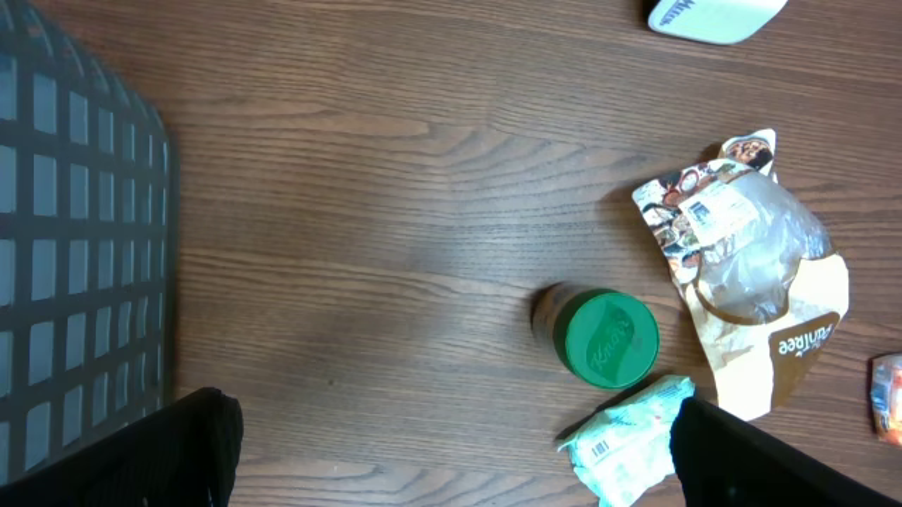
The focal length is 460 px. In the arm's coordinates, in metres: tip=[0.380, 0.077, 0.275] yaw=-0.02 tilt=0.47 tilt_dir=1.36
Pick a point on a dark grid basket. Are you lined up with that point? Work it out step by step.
Dark grid basket: pixel (71, 254)
Where the gripper would land: (418, 296)
Offset right in the picture ≈ -0.165 m
Offset up in the picture ≈ 0.032 m
Picture right, in the arm's axes = (cos(yaw), sin(yaw)) = (cos(-0.02), sin(-0.02)) = (1.000, -0.020)
Picture up, in the arm's axes = (-sin(yaw), cos(yaw)) = (0.020, 1.000)
Move = offset right * picture right + offset up * picture up = -0.165 * (1.000, -0.020) + 0.032 * (0.020, 1.000) = (-0.164, 0.035) m
Goal = tip + move = (0.380, 0.077) + (-0.164, 0.035) = (0.216, 0.112) m
Length of the move = sqrt((-0.164)^2 + 0.035^2) = 0.168 m
Lined up (within 0.02 m)? 0.168 >= 0.02, so no
